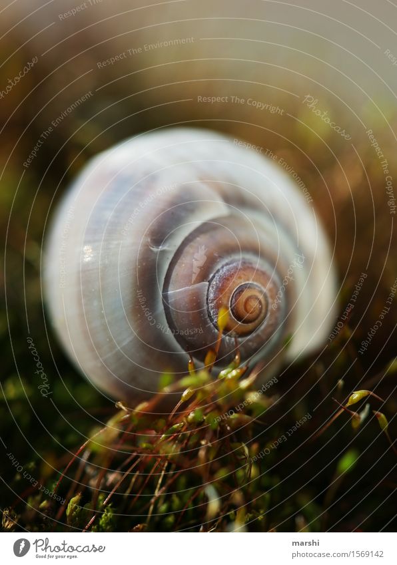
I'm about to grab the snail shell at <184, 262>. How wide is it? Answer in a sentence.
Answer: It's about 0.024 metres across.
